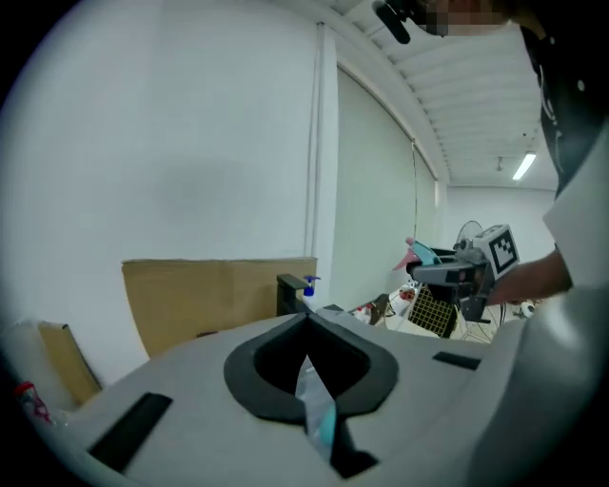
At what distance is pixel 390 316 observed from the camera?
3.397 feet

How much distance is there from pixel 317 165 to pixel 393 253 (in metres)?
1.25

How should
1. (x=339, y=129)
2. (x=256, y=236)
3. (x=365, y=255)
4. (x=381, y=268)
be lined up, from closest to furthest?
(x=256, y=236) < (x=339, y=129) < (x=365, y=255) < (x=381, y=268)

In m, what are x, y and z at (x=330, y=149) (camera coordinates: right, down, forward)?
(0.110, -0.392, 0.541)

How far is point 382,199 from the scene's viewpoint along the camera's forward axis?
43.45 inches

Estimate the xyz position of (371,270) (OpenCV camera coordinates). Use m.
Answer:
(0.544, 0.231, 1.097)

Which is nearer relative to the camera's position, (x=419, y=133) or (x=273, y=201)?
(x=273, y=201)

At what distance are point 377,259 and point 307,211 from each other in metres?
0.89

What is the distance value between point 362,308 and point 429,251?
2.791ft

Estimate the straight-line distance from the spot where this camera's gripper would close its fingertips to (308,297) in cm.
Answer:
29.9

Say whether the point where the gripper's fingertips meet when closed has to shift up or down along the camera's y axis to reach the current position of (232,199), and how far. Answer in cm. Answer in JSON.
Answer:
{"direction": "up", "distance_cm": 18.1}

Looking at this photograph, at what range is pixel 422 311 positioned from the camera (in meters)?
0.94

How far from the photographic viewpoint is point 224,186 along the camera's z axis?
1.217 ft

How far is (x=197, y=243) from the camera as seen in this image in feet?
1.14

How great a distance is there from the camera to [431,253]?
0.677 ft

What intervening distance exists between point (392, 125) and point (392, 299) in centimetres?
204.5

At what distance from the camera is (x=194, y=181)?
1.062 feet

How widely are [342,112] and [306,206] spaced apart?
0.84 meters

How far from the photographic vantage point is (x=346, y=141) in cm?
81.6

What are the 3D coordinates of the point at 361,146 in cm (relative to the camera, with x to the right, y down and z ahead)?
(41.4, -70.3, 90.3)

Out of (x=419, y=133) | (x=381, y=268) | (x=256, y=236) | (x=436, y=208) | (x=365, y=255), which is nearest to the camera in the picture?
(x=256, y=236)

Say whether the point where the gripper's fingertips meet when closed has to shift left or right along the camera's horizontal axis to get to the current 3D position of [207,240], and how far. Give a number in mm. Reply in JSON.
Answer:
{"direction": "left", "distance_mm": 281}

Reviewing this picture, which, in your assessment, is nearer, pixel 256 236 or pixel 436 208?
pixel 256 236

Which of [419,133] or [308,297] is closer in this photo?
[308,297]

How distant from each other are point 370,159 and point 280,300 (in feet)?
3.84

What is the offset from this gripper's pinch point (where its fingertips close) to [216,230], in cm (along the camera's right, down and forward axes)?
(-26.0, -8.7, 26.3)

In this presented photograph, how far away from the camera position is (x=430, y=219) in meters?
2.31
